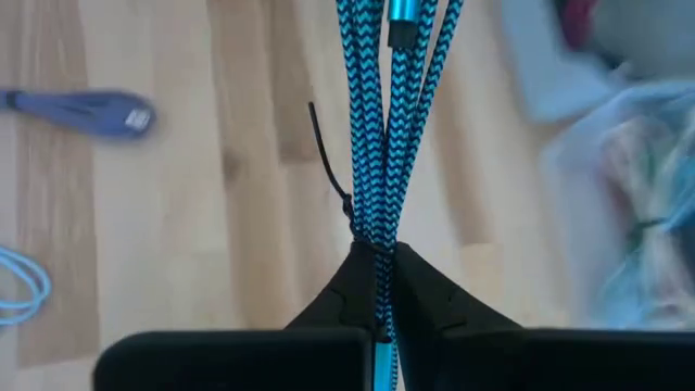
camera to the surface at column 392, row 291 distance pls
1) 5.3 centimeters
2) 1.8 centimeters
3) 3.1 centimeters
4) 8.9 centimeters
4
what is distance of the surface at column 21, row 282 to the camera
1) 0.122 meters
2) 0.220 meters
2
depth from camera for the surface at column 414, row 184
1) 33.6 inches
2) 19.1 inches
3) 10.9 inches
3
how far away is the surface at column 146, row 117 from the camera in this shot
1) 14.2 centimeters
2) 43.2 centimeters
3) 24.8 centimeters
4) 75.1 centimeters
3
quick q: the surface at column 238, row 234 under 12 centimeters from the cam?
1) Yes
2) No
2
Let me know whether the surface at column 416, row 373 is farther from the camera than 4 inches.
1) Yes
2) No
2
